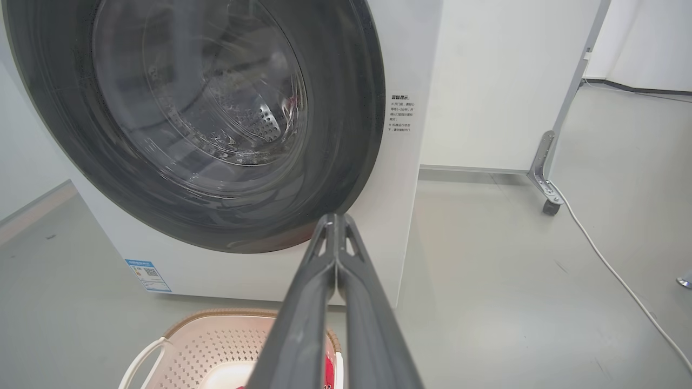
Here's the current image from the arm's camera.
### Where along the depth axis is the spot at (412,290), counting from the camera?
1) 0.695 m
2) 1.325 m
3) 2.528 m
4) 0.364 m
1

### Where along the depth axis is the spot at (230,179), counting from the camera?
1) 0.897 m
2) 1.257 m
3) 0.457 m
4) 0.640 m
3

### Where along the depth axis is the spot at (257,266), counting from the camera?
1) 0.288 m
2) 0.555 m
2

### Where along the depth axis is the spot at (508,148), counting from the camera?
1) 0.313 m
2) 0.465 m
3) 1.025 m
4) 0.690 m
3

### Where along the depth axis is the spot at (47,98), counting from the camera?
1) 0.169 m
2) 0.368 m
2

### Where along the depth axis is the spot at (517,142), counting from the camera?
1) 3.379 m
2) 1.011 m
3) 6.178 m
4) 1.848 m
2

